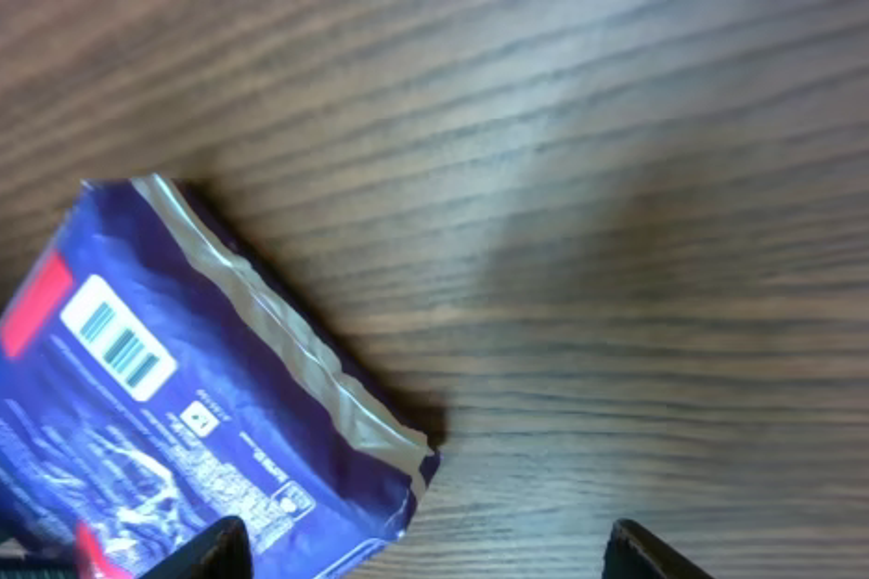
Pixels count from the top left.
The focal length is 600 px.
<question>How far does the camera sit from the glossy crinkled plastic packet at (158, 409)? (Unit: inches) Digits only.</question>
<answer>6.4</answer>
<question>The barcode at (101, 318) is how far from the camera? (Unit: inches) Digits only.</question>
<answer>6.3</answer>
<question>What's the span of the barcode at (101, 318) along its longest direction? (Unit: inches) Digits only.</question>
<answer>1.3</answer>
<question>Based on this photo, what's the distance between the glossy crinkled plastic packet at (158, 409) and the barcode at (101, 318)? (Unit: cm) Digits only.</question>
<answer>2.9</answer>
